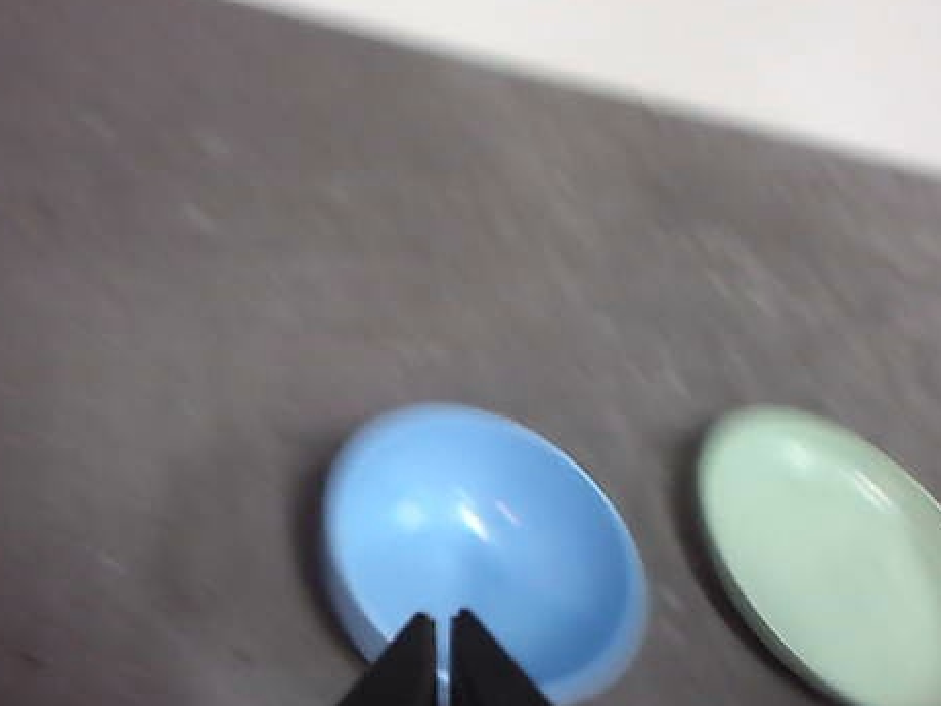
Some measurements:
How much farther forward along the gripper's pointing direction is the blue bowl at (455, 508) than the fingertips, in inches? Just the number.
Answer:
10.8
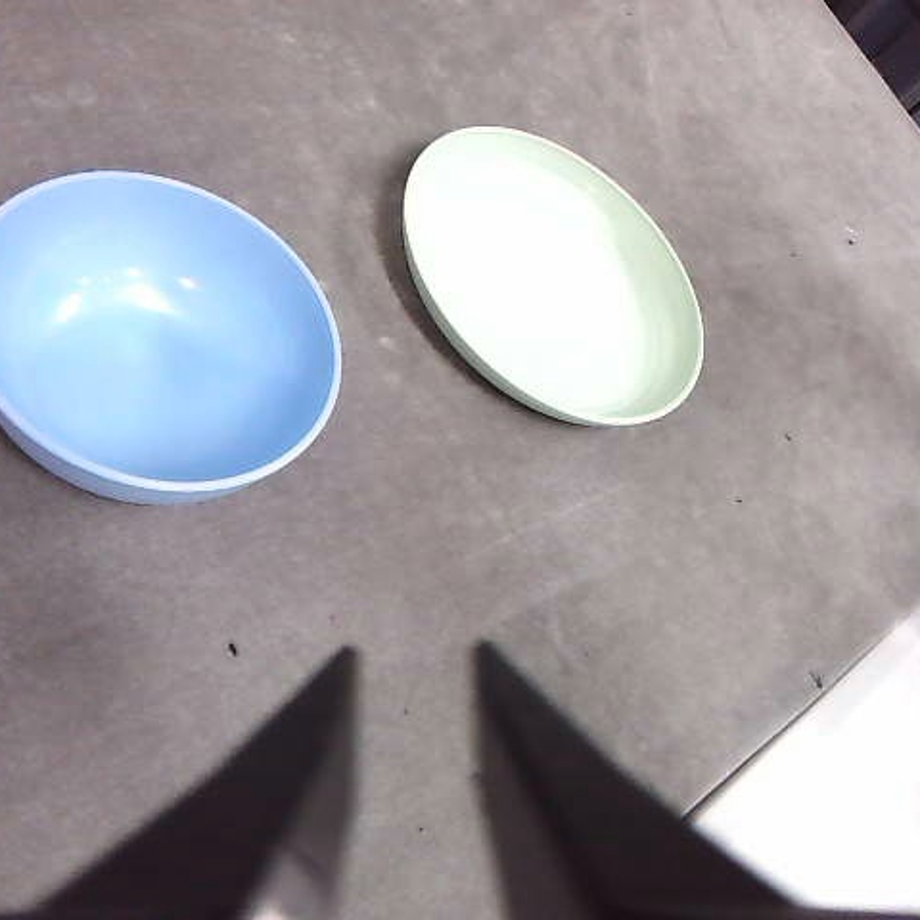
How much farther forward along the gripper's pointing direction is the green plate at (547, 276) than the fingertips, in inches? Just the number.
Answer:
16.3
